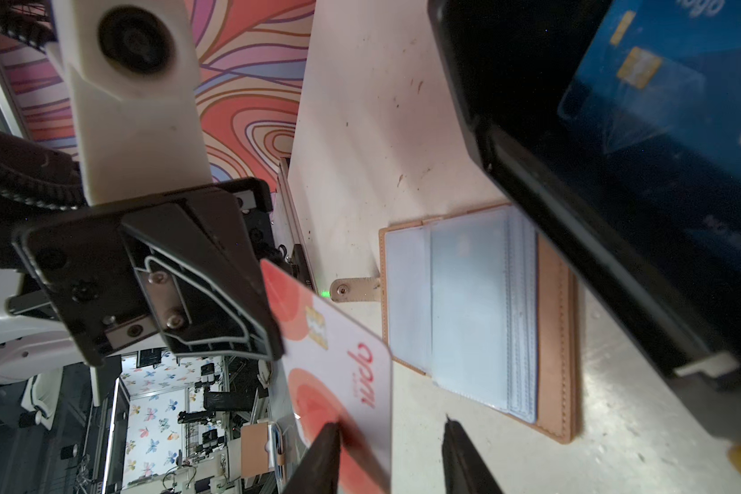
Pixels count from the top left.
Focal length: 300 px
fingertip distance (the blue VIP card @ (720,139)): 0.12 m
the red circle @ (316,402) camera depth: 0.10 m
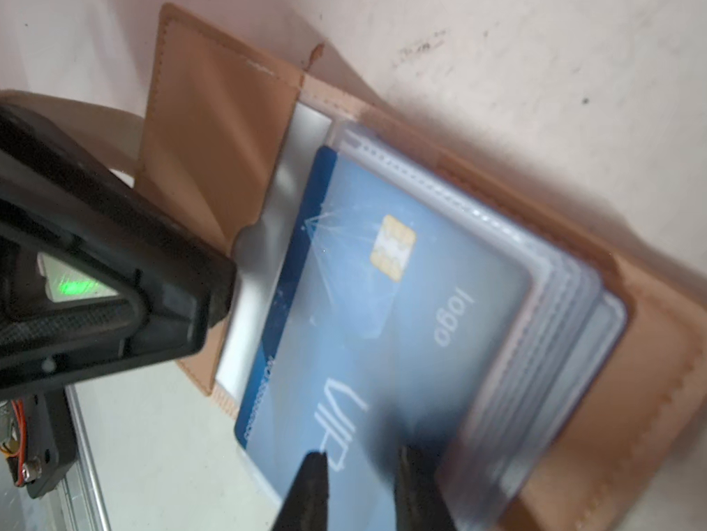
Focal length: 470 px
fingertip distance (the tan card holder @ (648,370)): 0.06 m
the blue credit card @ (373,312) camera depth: 0.10 m
